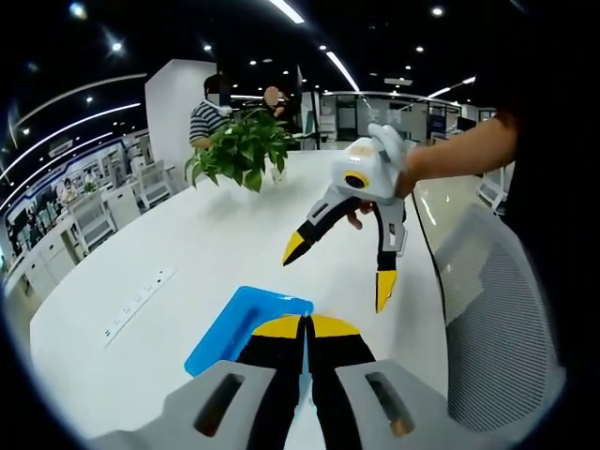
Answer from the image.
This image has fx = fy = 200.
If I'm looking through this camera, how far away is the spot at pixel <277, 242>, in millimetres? 489 millimetres
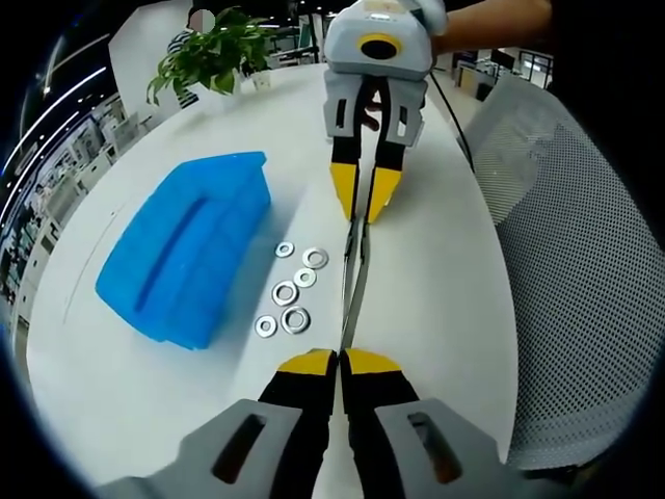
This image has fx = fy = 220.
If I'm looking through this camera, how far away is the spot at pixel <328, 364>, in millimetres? 92 millimetres
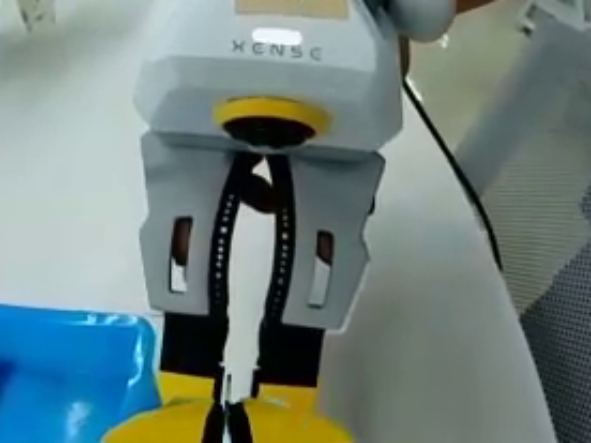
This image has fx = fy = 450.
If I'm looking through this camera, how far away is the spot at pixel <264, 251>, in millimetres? 304 millimetres
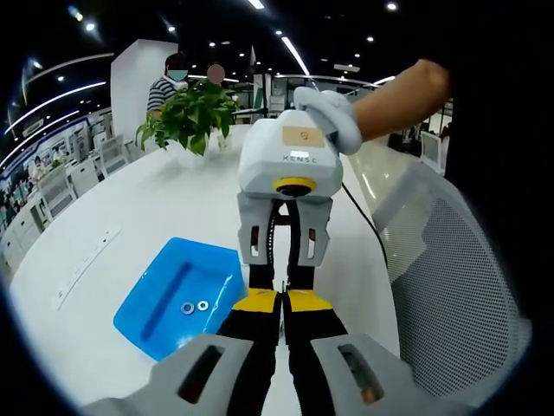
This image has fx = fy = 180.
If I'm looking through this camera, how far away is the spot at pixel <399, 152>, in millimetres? 4158 millimetres
